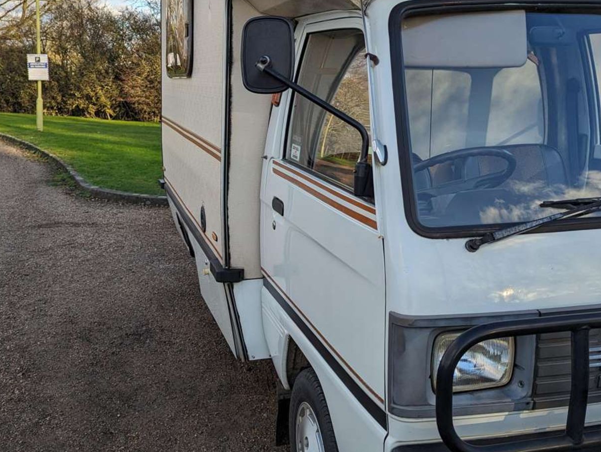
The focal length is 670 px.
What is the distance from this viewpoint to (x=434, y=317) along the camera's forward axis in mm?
1972

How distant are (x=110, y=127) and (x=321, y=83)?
19218 millimetres

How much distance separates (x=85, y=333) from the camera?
5.12 m

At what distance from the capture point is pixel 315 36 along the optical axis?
3.00m

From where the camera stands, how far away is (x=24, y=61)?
26504mm

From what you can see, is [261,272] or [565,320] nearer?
[565,320]

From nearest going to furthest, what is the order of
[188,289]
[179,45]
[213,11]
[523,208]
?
[523,208], [213,11], [179,45], [188,289]

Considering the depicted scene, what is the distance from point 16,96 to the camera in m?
27.3

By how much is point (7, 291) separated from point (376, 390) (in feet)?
15.8

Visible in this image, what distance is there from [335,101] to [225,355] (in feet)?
8.31

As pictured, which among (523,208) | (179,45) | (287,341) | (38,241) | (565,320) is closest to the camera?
(565,320)

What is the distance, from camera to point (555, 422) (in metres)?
2.10

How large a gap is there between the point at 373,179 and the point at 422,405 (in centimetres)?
75

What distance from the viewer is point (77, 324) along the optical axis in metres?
5.28

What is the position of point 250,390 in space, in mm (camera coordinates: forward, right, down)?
(4262, -319, 1050)

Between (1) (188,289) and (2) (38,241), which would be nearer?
(1) (188,289)

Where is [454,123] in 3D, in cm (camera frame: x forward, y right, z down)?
(242, 55, -37)

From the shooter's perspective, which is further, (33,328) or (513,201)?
(33,328)

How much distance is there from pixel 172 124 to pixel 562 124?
13.0ft

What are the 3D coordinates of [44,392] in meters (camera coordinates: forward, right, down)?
(4.20, -1.63, 1.06)

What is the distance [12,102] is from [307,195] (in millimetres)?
27900

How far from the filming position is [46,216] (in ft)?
29.3

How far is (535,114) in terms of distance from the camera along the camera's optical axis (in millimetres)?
2616
